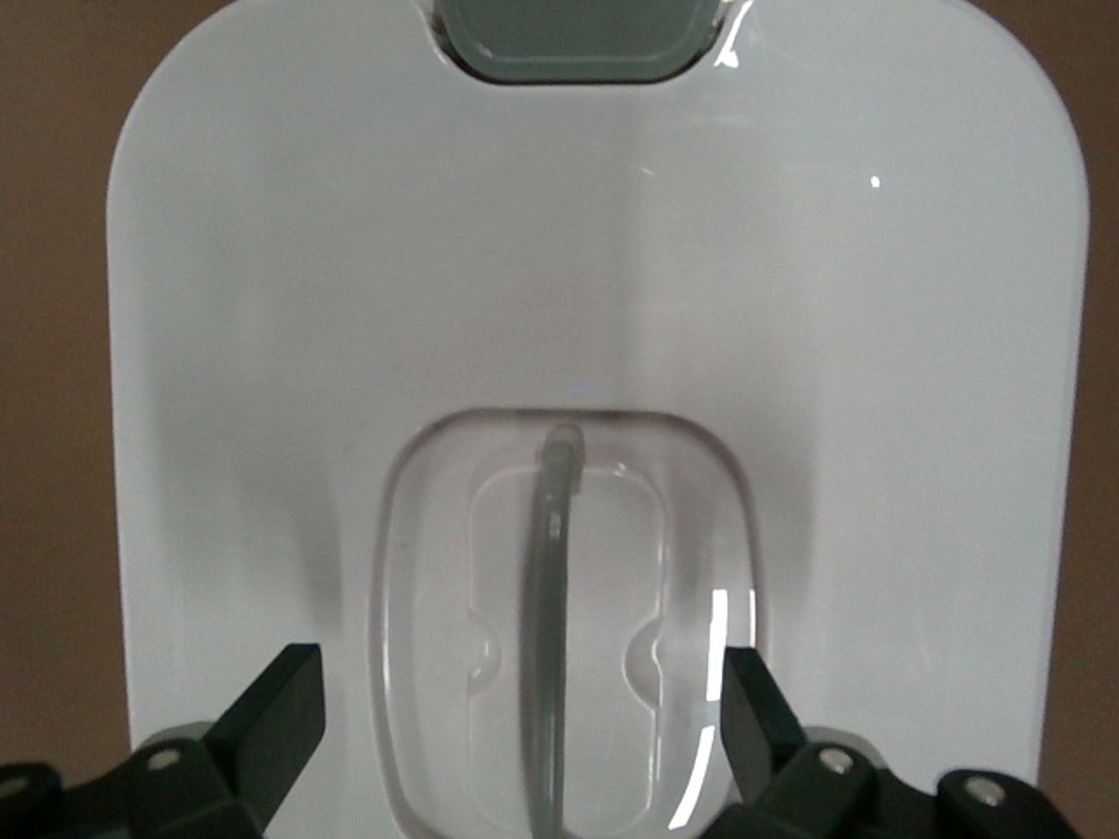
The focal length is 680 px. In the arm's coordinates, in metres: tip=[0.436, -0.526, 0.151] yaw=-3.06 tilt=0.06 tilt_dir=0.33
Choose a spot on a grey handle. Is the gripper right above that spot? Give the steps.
Grey handle: pixel (548, 628)
Spot straight below the gripper: (524, 675)
Offset right in the image: about 0.006 m
Offset up in the image: about 0.013 m
Image right, in the arm's axes = (cos(yaw), sin(yaw)) = (cos(-3.06), sin(-3.06)) = (-0.997, -0.082)
Image up, in the arm's axes = (-sin(yaw), cos(yaw)) = (0.082, -0.997)
Move = offset right * image right + offset up * image up = 0.006 * (-0.997, -0.082) + 0.013 * (0.082, -0.997) = (-0.005, -0.013) m
New position = tip + move = (0.436, -0.526) + (-0.005, -0.013) = (0.431, -0.539) m
Distance to move = sqrt((-0.005)^2 + (-0.013)^2) = 0.014 m
Lined up (within 0.02 m)? 0.014 < 0.02, so yes
